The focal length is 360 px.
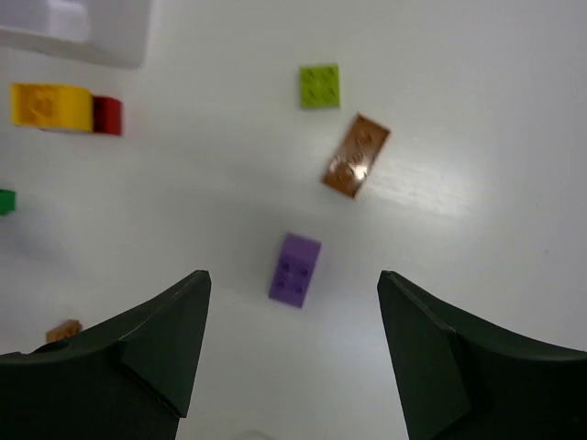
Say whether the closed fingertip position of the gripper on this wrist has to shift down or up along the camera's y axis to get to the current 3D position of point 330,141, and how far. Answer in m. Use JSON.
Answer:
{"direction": "up", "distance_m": 0.092}

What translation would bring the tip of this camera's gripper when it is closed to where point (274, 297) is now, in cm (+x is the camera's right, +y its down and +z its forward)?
(-1.9, 4.2, 16.5)

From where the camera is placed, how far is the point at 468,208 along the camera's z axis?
11.92 inches

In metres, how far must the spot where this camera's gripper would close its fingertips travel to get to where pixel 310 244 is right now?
0.17

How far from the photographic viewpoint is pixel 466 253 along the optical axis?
0.31 meters

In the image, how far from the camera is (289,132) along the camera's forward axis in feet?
1.01

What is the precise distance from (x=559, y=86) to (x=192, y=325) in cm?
32.5

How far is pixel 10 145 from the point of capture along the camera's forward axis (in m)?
0.34

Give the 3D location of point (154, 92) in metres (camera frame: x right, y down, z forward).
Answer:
(-0.129, -0.117, 0.317)

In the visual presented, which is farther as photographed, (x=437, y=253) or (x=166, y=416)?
(x=437, y=253)

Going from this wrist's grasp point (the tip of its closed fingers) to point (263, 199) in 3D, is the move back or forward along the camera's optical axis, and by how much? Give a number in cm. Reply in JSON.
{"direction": "forward", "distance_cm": 17.1}

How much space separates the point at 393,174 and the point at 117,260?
26.6cm

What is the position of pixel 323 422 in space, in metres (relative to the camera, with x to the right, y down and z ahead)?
(0.022, 0.189, 0.343)

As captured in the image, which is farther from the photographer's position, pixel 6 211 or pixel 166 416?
pixel 6 211

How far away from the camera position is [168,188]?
32.7cm

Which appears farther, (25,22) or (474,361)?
(25,22)

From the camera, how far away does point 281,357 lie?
1.110ft

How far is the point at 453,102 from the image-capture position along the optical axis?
29.3 centimetres

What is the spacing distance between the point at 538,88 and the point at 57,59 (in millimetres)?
413

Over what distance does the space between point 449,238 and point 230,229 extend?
192 millimetres

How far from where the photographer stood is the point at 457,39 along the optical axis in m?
0.29

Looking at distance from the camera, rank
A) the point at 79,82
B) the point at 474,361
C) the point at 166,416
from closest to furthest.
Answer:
the point at 474,361, the point at 166,416, the point at 79,82

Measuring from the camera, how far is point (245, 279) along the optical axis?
33.1 cm

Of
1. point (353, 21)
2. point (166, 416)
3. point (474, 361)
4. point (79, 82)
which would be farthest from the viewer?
point (79, 82)

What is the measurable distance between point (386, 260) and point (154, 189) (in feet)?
0.72

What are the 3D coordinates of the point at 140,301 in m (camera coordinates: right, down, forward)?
(-0.153, 0.074, 0.346)

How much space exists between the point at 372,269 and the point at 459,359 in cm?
24.4
